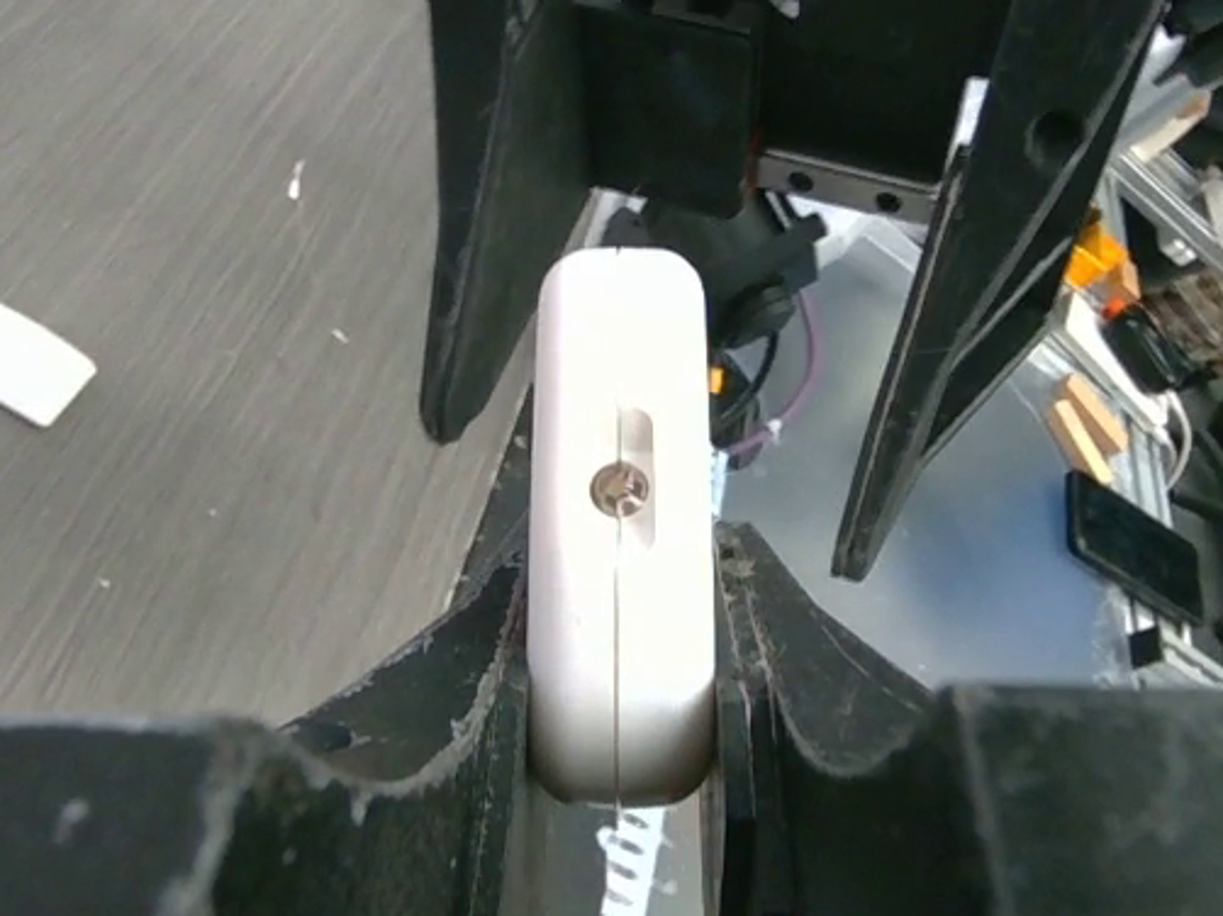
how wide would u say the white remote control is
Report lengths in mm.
16 millimetres
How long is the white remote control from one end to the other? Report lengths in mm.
52 millimetres
